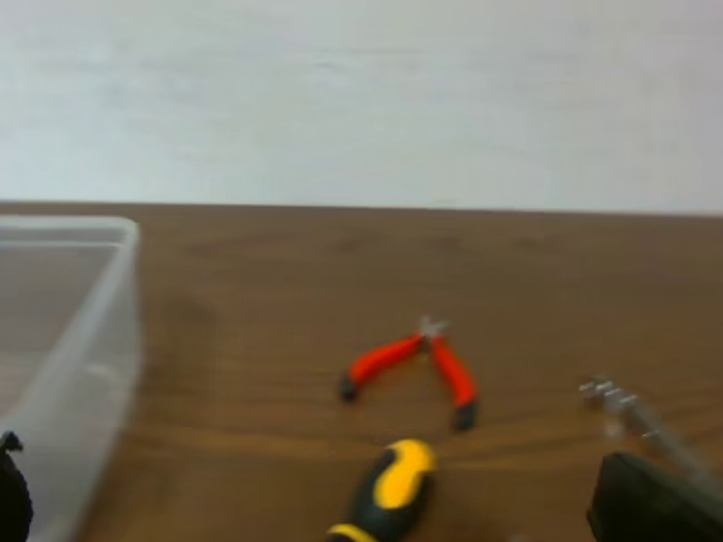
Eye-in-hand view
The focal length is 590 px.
- the yellow-and-black screwdriver left-right relation to gripper: Right.
- the red pliers z distance from camera: 408 millimetres.
- lateral correction for the red pliers: Right.
- the yellow-and-black screwdriver forward offset from the gripper tips along the tool axis: 132 millimetres.
